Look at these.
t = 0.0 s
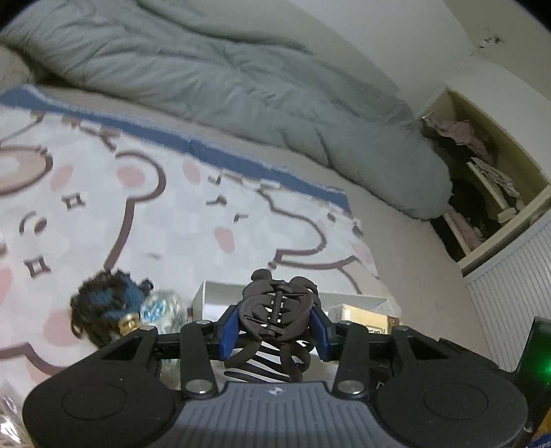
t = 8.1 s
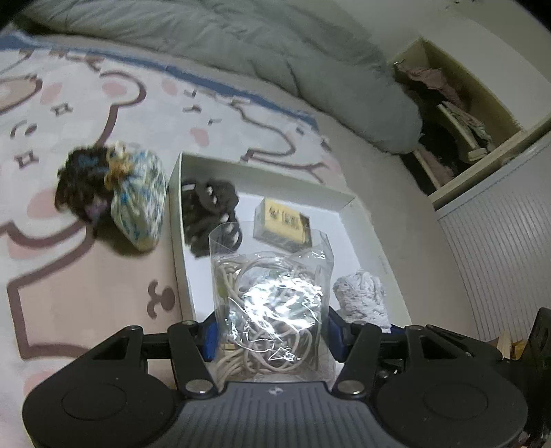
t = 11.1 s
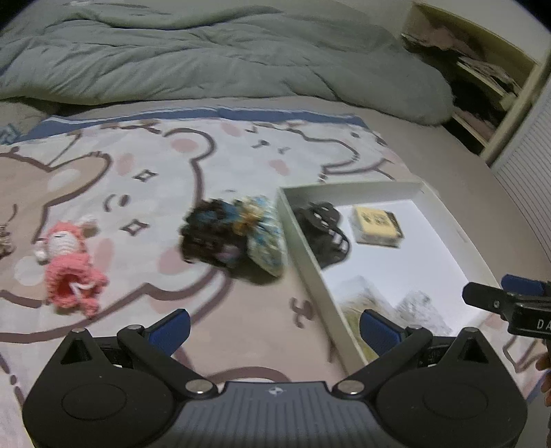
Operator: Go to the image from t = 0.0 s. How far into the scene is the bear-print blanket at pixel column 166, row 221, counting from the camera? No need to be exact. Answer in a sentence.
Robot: The distance between the lens and the bear-print blanket at pixel column 166, row 221 is 32 cm.
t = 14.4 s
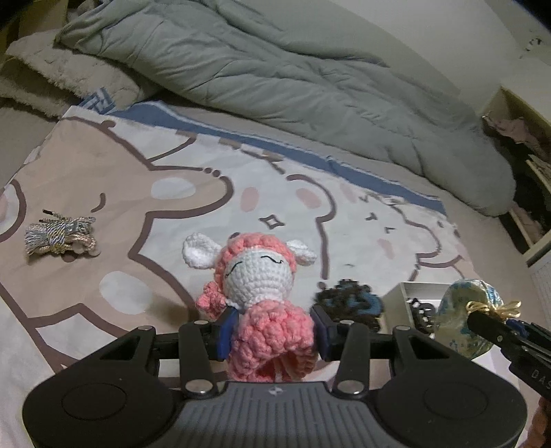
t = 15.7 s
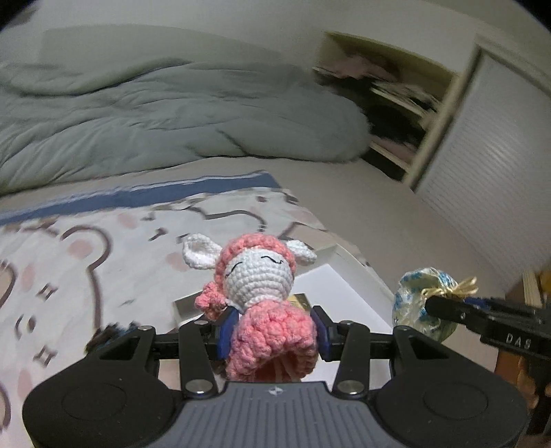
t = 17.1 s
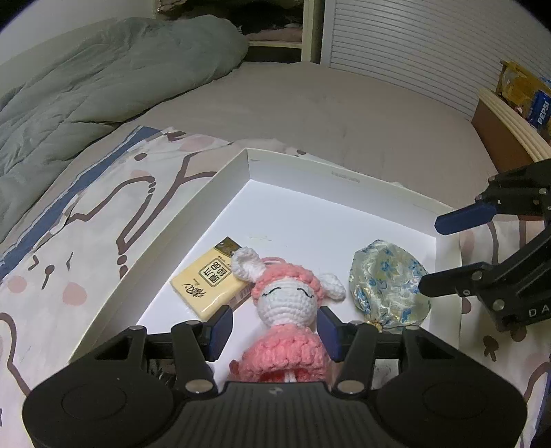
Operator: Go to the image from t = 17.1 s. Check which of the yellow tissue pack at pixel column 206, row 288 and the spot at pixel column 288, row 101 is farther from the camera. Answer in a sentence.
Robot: Of the yellow tissue pack at pixel column 206, row 288 and the spot at pixel column 288, row 101, the more remote from the camera is the spot at pixel column 288, row 101.
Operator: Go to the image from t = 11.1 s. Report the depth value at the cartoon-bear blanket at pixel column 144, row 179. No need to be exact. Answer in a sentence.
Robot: The camera sees the cartoon-bear blanket at pixel column 144, row 179 at a depth of 34 cm.
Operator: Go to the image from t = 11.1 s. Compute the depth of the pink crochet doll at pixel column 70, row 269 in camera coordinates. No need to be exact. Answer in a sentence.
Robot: The distance from the camera to the pink crochet doll at pixel column 70, row 269 is 19 cm.
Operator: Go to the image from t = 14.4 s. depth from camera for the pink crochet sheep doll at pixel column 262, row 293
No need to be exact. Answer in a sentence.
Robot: The pink crochet sheep doll at pixel column 262, row 293 has a depth from the camera of 13 cm.
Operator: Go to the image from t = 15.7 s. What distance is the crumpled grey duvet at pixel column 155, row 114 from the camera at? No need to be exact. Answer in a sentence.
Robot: From where the picture was taken, the crumpled grey duvet at pixel column 155, row 114 is about 59 cm away.
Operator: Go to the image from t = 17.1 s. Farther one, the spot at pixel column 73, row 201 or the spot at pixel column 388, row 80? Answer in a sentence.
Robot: Out of the spot at pixel column 73, row 201 and the spot at pixel column 388, row 80, the one further from the camera is the spot at pixel column 388, row 80.
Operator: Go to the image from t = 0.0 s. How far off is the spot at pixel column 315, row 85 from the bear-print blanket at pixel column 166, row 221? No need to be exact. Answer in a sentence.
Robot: In the real scene, the bear-print blanket at pixel column 166, row 221 and the spot at pixel column 315, row 85 are separated by 76 cm, point to point.
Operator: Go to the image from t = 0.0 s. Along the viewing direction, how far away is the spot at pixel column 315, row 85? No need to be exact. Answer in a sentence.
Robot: The spot at pixel column 315, row 85 has a depth from the camera of 76 cm.
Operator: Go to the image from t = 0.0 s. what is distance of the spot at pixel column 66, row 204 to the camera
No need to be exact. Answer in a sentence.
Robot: From where the picture was taken, the spot at pixel column 66, row 204 is about 24 cm away.
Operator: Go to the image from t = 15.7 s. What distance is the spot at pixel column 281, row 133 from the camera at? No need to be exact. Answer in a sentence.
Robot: Measured from the camera, the spot at pixel column 281, row 133 is 83 cm away.
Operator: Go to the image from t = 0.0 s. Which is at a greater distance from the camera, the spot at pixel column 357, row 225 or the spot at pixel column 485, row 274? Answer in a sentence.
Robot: Of the spot at pixel column 357, row 225 and the spot at pixel column 485, row 274, the one farther from the camera is the spot at pixel column 485, row 274.
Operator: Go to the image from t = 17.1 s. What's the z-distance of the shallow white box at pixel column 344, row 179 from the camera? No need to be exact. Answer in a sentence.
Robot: The scene depth at the shallow white box at pixel column 344, row 179 is 29 cm.
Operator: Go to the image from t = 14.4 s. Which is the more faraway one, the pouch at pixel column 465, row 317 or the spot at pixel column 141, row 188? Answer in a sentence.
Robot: Of the pouch at pixel column 465, row 317 and the spot at pixel column 141, row 188, the more distant from the viewpoint is the spot at pixel column 141, row 188.
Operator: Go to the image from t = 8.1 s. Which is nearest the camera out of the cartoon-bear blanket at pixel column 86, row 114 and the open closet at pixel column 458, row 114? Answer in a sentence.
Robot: Looking at the cartoon-bear blanket at pixel column 86, row 114 and the open closet at pixel column 458, row 114, what sits nearer the lens is the cartoon-bear blanket.
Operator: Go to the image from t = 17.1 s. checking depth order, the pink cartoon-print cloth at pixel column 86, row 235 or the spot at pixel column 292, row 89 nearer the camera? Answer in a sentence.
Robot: In the depth comparison of the pink cartoon-print cloth at pixel column 86, row 235 and the spot at pixel column 292, row 89, the closer one is the pink cartoon-print cloth at pixel column 86, row 235.
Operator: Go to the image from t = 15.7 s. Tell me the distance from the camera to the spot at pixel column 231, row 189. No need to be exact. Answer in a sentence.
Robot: The distance between the lens and the spot at pixel column 231, row 189 is 58 cm.
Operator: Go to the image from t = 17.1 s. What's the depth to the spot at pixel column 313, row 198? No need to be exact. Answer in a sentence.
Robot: Relative to the camera, the spot at pixel column 313, row 198 sits at a depth of 32 cm.
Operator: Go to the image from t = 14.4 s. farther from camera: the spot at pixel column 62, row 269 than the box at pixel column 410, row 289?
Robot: nope
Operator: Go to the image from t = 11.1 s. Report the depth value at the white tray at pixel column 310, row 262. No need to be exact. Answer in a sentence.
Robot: The distance from the camera to the white tray at pixel column 310, row 262 is 28 cm.
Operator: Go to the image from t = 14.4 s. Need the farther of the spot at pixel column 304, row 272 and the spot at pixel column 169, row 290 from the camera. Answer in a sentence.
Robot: Of the spot at pixel column 304, row 272 and the spot at pixel column 169, row 290, the one sitting further away is the spot at pixel column 304, row 272.
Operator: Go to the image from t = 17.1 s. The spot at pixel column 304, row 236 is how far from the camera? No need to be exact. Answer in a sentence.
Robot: From the lens, the spot at pixel column 304, row 236 is about 28 cm away.
